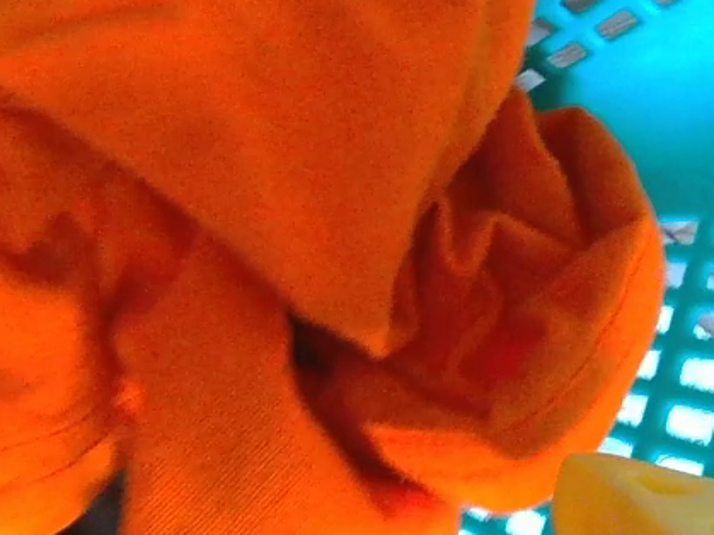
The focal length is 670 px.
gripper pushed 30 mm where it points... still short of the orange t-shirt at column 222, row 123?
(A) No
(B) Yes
(A) No
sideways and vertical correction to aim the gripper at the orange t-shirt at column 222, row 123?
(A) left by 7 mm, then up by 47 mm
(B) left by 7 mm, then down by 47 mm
(A) left by 7 mm, then up by 47 mm
